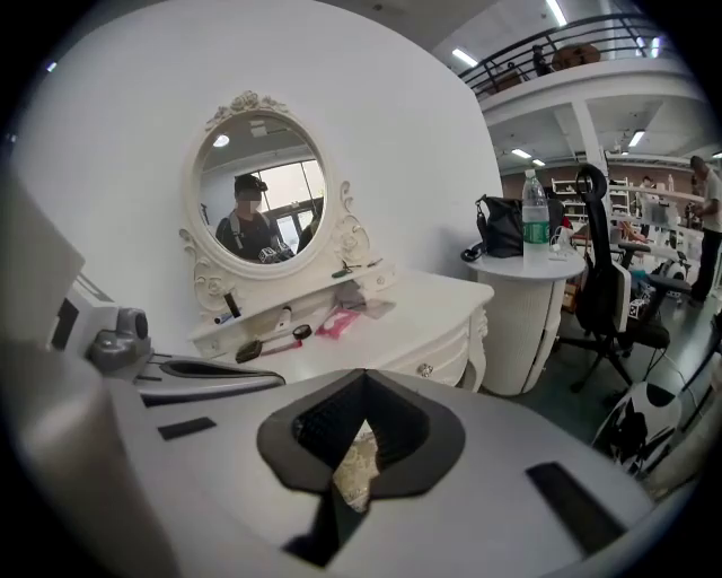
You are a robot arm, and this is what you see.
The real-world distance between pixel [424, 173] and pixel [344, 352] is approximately 0.867 metres.
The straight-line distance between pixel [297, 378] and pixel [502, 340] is 0.812 metres.
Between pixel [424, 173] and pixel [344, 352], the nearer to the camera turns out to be pixel [344, 352].
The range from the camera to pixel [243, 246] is 0.494 metres.
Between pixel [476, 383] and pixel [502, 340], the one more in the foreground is pixel [476, 383].
